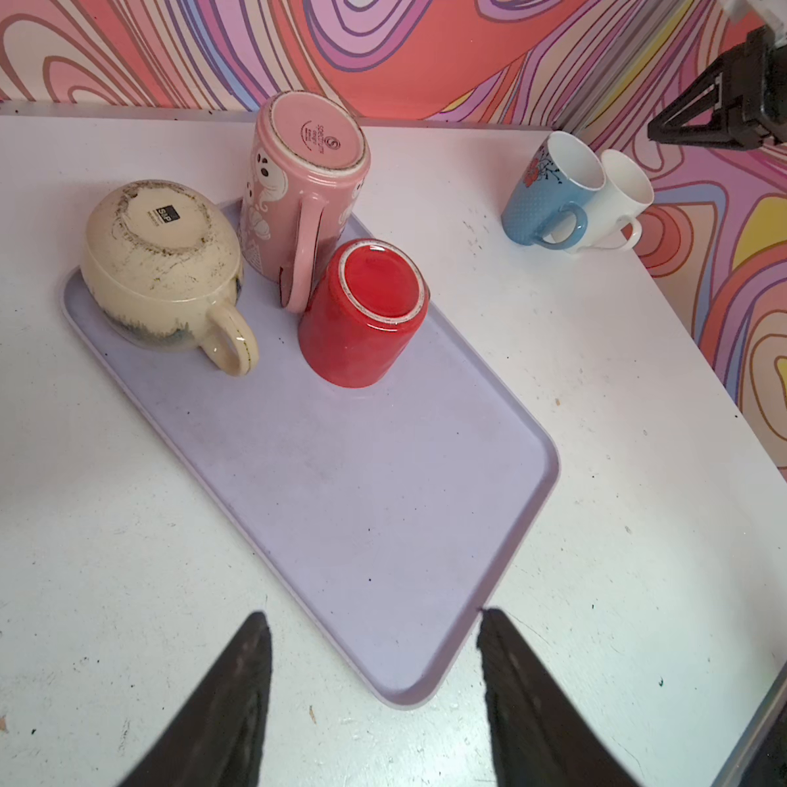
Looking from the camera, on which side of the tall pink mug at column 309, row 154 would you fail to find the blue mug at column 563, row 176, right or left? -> left
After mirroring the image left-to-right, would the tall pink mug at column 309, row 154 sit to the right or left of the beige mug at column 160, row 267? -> left
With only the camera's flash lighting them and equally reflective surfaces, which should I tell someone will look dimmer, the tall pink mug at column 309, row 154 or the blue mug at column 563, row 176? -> the blue mug
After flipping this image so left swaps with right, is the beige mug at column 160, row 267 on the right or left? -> right
